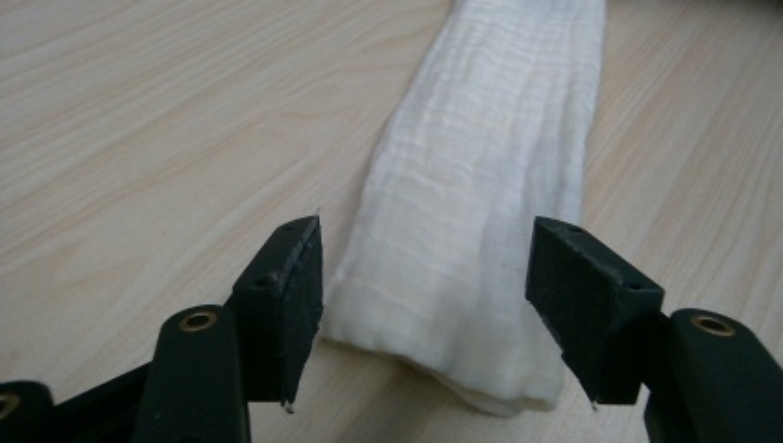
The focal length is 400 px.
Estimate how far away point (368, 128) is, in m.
0.17
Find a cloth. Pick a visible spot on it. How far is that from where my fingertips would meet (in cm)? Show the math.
Where the fingertips would meet: at (428, 244), depth: about 11.2 cm
Cloth: at (481, 185), depth: about 15.0 cm
Forward = object depth - fingertip depth = 15.0 - 11.2 = 3.8 cm
Right of the fingertips: about 2.4 cm
Down from the fingertips: about -2.0 cm
Total distance = sqrt(forward^2 + right^2 + down^2) = sqrt(3.8^2 + 2.4^2 + (-2.0)^2) = 4.9 cm
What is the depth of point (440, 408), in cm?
12.0
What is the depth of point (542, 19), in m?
0.21
